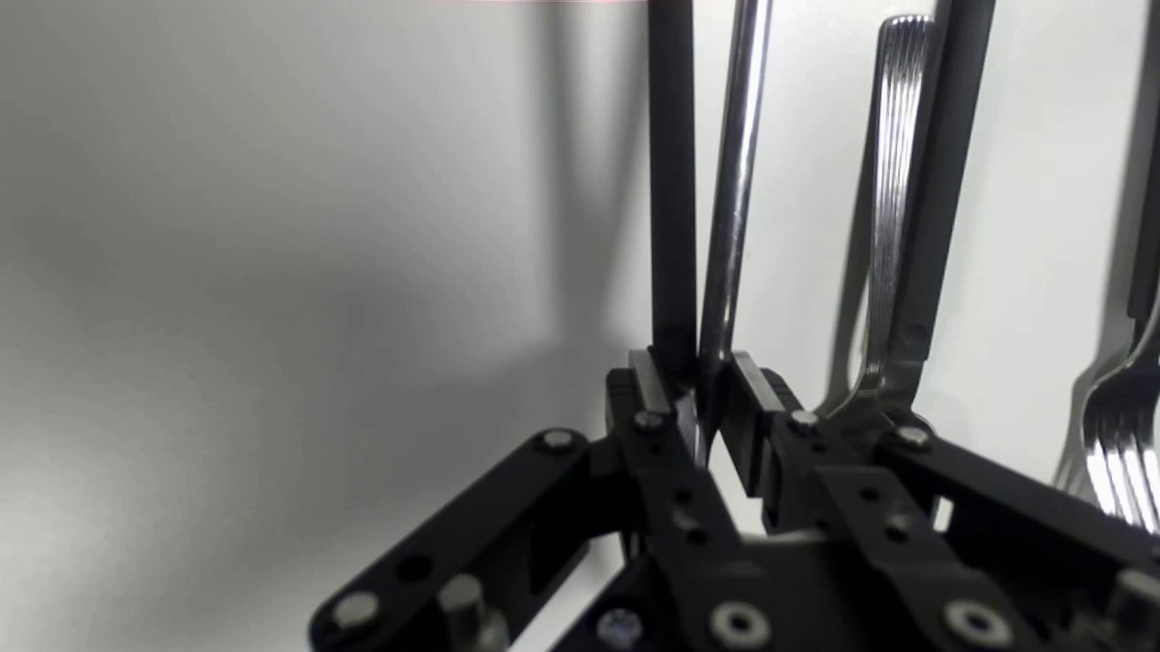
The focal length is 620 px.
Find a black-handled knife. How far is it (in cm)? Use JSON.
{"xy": [672, 181], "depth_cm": 15.5}
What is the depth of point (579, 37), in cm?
17.5
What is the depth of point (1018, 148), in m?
0.193
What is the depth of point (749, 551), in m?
0.089
